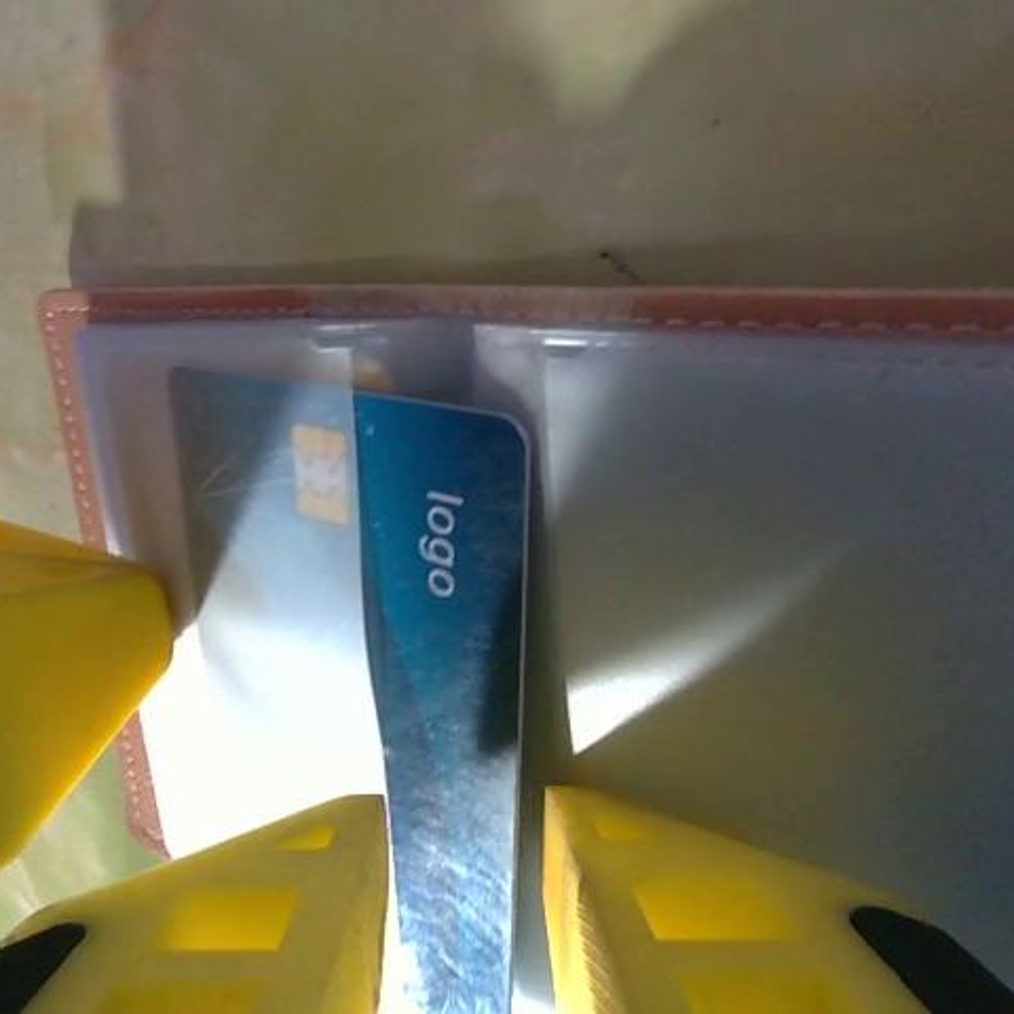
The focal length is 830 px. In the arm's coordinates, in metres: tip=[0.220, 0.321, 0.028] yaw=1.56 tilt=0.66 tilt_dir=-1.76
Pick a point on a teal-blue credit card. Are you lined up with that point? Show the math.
Teal-blue credit card: at (446, 634)
Going straight down, the gripper lands at: (486, 810)
Offset right in the picture ≈ -0.005 m
Offset up in the picture ≈ 0.022 m
Picture right, in the arm's axes = (cos(yaw), sin(yaw)) = (cos(1.56), sin(1.56)) = (0.011, 1.000)
Picture up, in the arm's axes = (-sin(yaw), cos(yaw)) = (-1.000, 0.011)
Move = offset right × picture right + offset up × picture up = -0.005 × (0.011, 1.000) + 0.022 × (-1.000, 0.011) = (-0.022, -0.005) m
Goal = tip + move = (0.220, 0.321) + (-0.022, -0.005) = (0.198, 0.316) m
Length of the move = √((-0.022)² + (-0.005)²) = 0.023 m
Lined up (within 0.02 m)? 0.023 ≥ 0.02, so no
